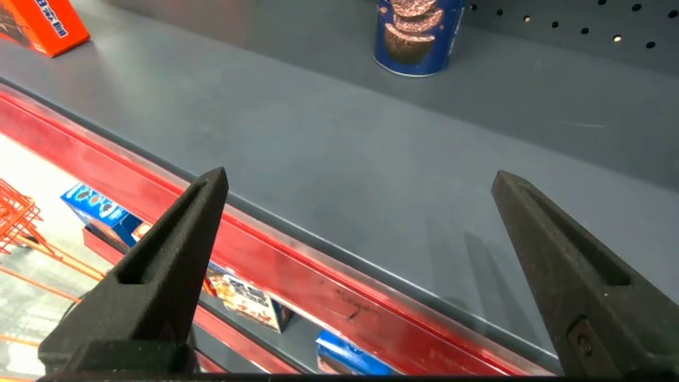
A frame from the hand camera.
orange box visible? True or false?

True.

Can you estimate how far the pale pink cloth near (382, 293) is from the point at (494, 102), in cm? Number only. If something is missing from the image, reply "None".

None

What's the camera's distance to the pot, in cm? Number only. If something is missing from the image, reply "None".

None

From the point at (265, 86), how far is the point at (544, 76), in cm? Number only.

66.3

